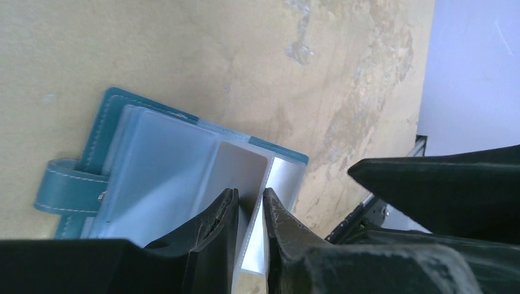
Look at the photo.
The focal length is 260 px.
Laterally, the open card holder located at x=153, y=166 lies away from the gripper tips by 2.3 inches to the left.
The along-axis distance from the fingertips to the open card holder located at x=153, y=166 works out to 0.6 inches.
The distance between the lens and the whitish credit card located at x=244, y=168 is 5.9 inches.
